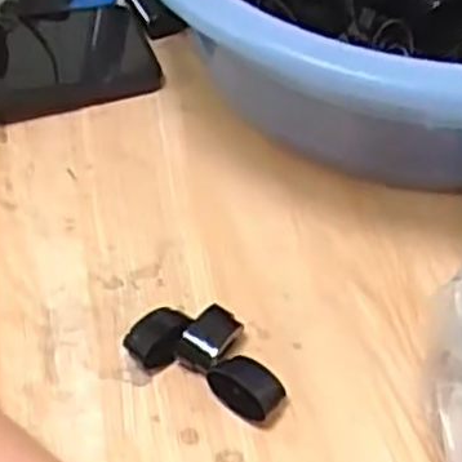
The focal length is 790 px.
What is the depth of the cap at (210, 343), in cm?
37.5
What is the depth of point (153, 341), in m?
0.368
